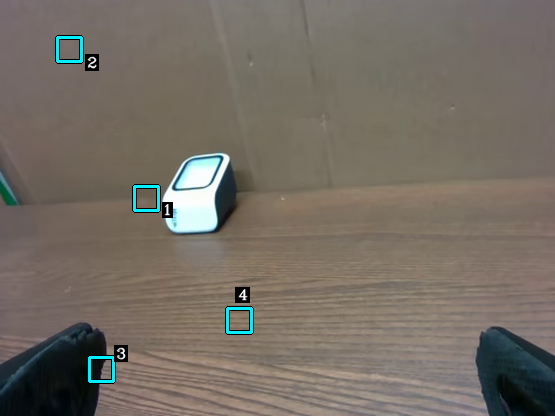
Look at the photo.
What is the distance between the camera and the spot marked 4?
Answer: It's 15.4 in away.
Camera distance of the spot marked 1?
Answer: 31.6 in or so.
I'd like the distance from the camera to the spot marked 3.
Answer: It's 3.9 in away.
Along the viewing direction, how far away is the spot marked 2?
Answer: Depth: 28.3 in.
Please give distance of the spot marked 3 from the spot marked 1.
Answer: It's about 29.2 in.
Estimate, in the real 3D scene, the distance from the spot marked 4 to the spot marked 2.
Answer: About 24.7 in apart.
